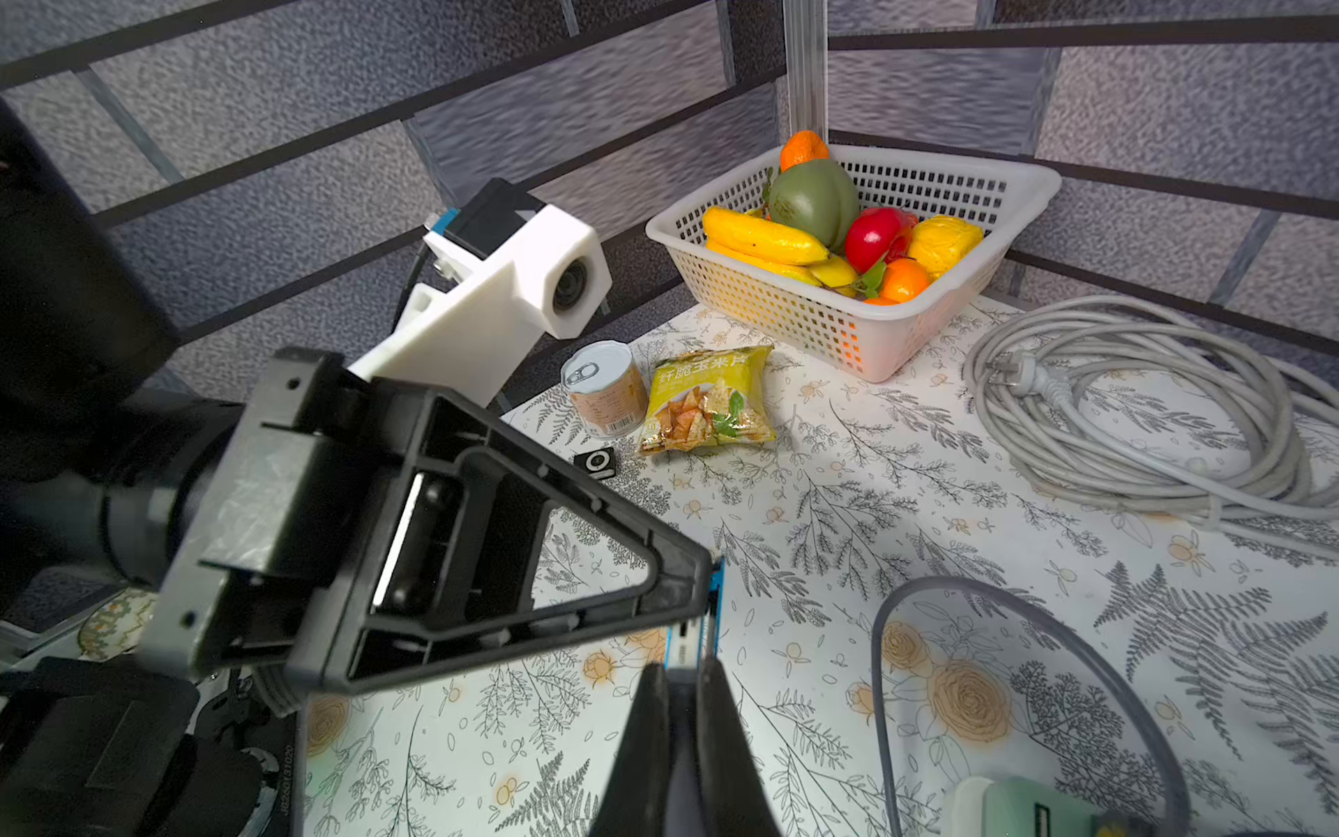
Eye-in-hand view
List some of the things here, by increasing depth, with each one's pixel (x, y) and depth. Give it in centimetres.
1. coiled gray cable: [1027, 377], 36.3 cm
2. white plastic basket: [871, 342], 39.5 cm
3. yellow snack bag: [698, 398], 42.6 cm
4. orange fruit: [904, 279], 44.1 cm
5. red apple: [879, 234], 46.2 cm
6. yellow fruit: [938, 243], 46.5 cm
7. yellow fruit: [772, 241], 47.7 cm
8. yellow fruit: [835, 272], 47.8 cm
9. green bell pepper: [817, 197], 49.5 cm
10. orange fruit: [804, 146], 55.0 cm

